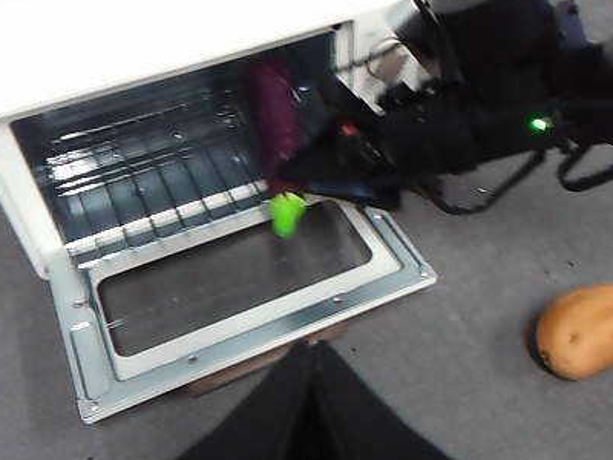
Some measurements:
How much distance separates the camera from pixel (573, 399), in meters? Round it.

It's roughly 0.54 m from the lens.

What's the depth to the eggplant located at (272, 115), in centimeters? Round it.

The eggplant located at (272, 115) sits about 60 cm away.

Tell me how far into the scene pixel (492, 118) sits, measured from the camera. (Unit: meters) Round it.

0.44 m.

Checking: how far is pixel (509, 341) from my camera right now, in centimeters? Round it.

Estimated at 57 cm.

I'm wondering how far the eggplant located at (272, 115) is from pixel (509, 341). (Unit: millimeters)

I'd say 276 mm.

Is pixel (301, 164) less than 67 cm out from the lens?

Yep

